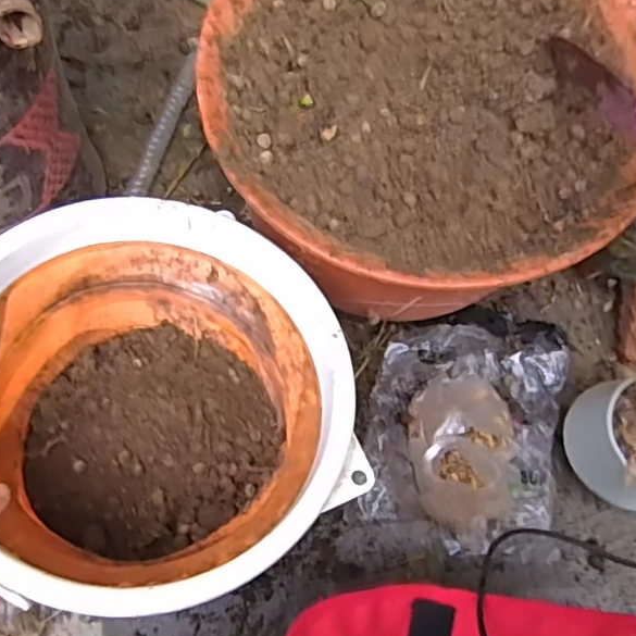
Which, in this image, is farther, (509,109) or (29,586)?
(509,109)

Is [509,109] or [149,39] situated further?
[149,39]

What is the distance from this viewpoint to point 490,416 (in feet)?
2.233

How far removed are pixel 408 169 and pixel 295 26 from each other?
0.160 m

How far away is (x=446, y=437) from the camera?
1.636 ft

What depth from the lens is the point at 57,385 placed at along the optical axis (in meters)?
0.587

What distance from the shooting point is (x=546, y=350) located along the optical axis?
28.82 inches

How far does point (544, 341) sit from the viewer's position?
2.413 feet

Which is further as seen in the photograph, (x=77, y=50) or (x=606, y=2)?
(x=77, y=50)

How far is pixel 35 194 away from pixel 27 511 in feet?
0.990

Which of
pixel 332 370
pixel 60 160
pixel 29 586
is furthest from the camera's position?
pixel 60 160

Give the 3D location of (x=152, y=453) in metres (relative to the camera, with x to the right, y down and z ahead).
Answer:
(-0.145, 0.118, 0.541)

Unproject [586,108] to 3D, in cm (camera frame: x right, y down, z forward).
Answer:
(21.9, -17.3, 56.0)

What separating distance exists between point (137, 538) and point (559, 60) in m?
0.549

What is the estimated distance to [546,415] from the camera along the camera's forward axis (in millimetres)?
719

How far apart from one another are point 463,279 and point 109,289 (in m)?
0.322

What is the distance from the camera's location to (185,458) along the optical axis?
0.548m

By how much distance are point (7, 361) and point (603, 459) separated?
0.552 meters

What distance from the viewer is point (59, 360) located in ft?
1.935

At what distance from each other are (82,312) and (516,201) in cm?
39.4

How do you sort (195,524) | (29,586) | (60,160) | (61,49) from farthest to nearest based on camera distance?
(61,49) → (60,160) → (195,524) → (29,586)

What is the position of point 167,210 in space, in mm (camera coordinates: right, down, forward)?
(-127, -89, 526)

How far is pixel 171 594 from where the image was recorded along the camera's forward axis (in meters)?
0.395
